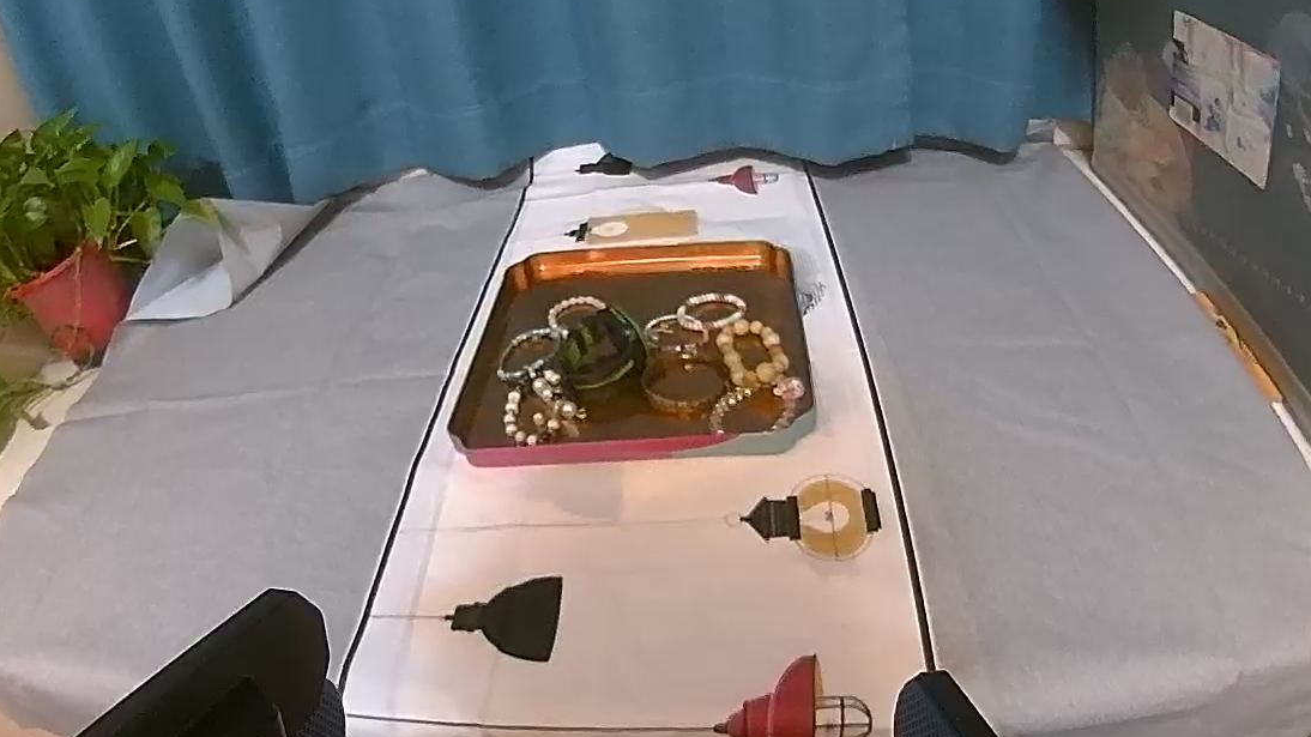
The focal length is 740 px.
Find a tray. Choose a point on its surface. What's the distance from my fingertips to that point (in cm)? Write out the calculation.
Where the fingertips would meet: pixel (619, 669), depth ≈ 12.9 cm
Tray: pixel (647, 282), depth ≈ 63.4 cm
Ahead = object depth - fingertip depth = 63.4 - 12.9 = 50.5 cm
Right of the fingertips ≈ 2.9 cm
Down from the fingertips ≈ -19.8 cm
Distance = √(ahead² + right² + down²) = √(50.5² + 2.9² + (-19.8)²) = 54.3 cm
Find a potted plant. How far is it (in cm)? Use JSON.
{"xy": [42, 228], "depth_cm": 61.6}
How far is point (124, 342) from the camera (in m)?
0.752
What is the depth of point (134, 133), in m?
0.730
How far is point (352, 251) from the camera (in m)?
0.786
